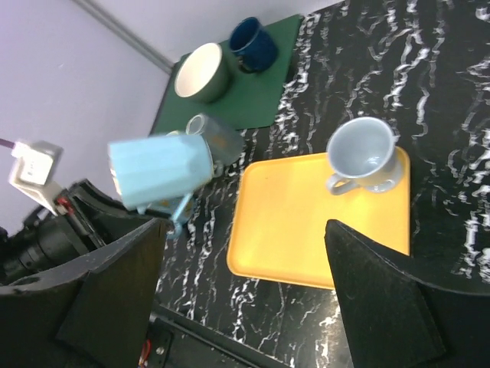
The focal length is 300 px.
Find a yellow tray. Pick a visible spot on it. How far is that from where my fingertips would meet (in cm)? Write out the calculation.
Where the fingertips would meet: pixel (244, 226), depth ≈ 14.9 cm
Yellow tray: pixel (285, 203), depth ≈ 53.8 cm
Forward = object depth - fingertip depth = 53.8 - 14.9 = 38.9 cm
Right of the fingertips ≈ 6.8 cm
Down from the fingertips ≈ 1.0 cm
Distance = √(forward² + right² + down²) = √(38.9² + 6.8² + 1.0²) = 39.5 cm
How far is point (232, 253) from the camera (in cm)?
56.6
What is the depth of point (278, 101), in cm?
64.0
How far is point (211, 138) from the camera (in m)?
0.594
